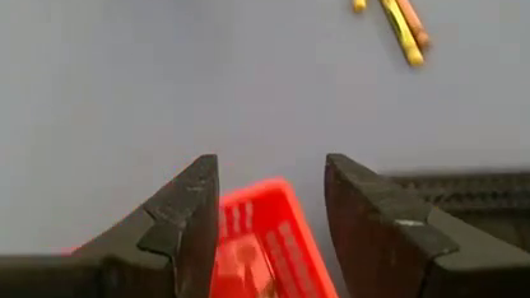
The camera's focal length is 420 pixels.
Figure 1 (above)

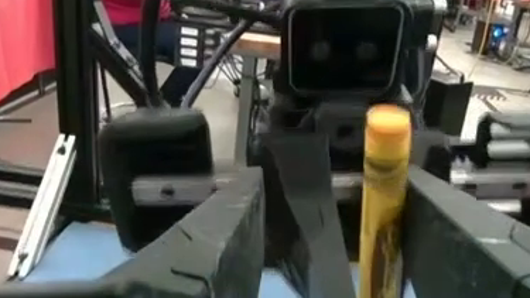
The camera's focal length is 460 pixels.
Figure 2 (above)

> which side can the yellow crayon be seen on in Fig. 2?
Right
